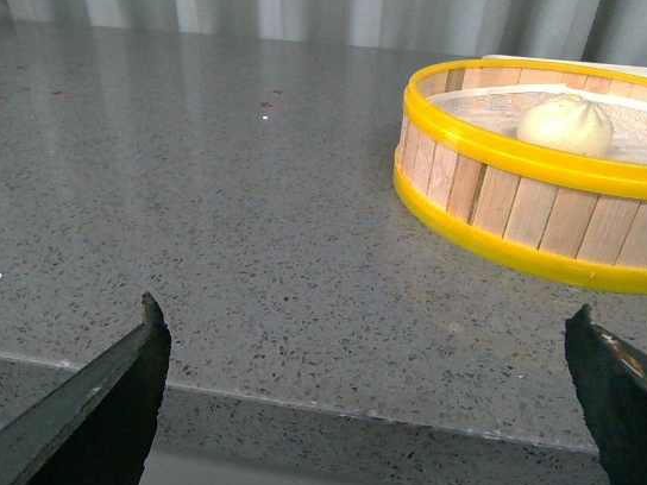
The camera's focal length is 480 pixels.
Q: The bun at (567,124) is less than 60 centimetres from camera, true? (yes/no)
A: yes
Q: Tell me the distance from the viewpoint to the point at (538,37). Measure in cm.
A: 71 centimetres
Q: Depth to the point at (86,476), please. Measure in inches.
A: 3 inches
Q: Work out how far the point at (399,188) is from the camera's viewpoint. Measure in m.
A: 0.31 metres
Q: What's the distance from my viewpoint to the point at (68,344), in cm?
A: 19 centimetres
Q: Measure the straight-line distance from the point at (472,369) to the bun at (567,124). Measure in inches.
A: 7 inches
